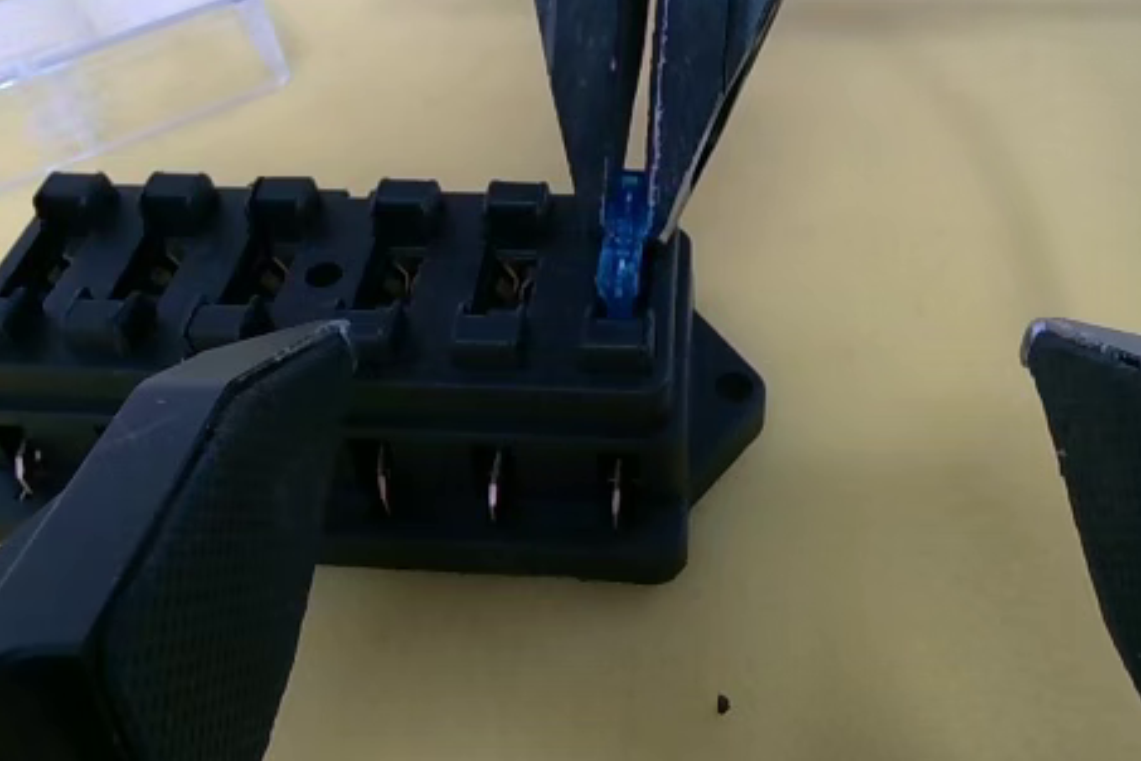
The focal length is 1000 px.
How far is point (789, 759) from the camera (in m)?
0.107
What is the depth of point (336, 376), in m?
0.098
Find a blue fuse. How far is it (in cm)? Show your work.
Position in the image: (628, 215)
Endpoints: (616, 318), (630, 173)
Span in the image = sqrt((630 - 616)**2 + (318 - 173)**2) = 146 px
Real span ~ 1.8 cm
Depth = focal length * real span / span in the image = 1000 * 1.8 / 146 = 12.3 cm
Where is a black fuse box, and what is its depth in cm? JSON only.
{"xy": [532, 434], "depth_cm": 11.6}
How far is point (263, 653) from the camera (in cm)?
7.7
